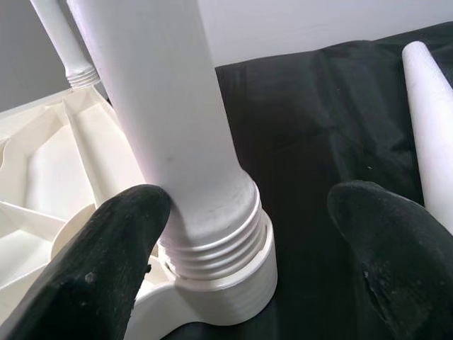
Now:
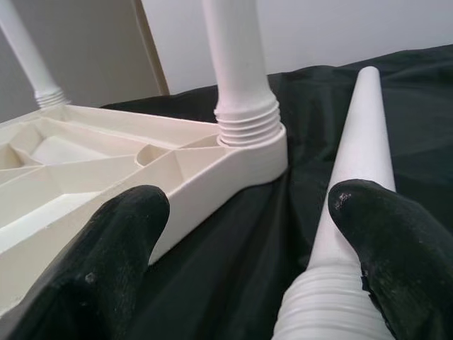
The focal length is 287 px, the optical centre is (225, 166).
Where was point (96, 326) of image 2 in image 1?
on the gripper
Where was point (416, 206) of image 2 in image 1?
on the gripper
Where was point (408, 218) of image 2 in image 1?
on the gripper
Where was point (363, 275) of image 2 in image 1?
on the gripper
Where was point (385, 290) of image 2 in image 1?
on the gripper
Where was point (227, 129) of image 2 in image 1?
moved
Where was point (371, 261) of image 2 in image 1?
on the gripper
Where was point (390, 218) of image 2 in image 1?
on the gripper
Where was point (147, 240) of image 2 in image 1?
on the gripper
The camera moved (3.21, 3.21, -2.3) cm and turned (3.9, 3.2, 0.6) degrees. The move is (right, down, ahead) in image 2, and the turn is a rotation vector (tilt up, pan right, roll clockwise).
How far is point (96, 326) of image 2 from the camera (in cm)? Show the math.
Same point in image 1: it moves with the camera, so can't triangulate
Depth: about 6.1 cm
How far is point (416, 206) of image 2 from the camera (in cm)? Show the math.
Same point in image 1: it moves with the camera, so can't triangulate
Depth: about 7.5 cm
